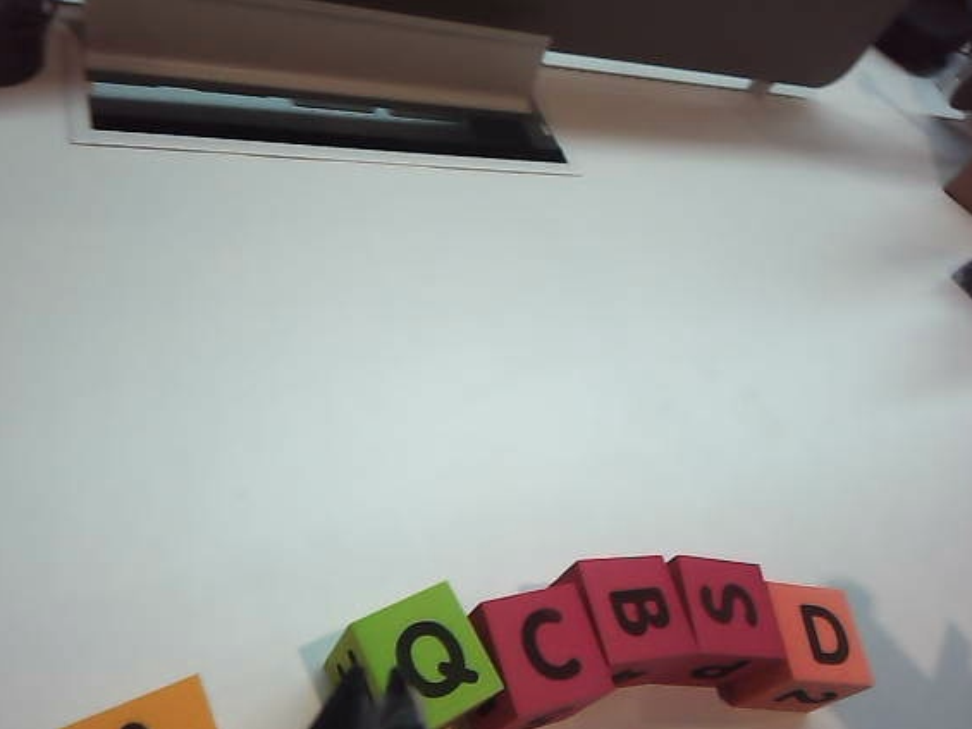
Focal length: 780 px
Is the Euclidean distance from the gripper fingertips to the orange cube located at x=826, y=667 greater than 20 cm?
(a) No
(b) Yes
b
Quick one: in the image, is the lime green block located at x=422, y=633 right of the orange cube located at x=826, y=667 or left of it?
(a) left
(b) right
a
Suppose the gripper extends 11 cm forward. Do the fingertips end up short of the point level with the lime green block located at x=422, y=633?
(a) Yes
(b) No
a
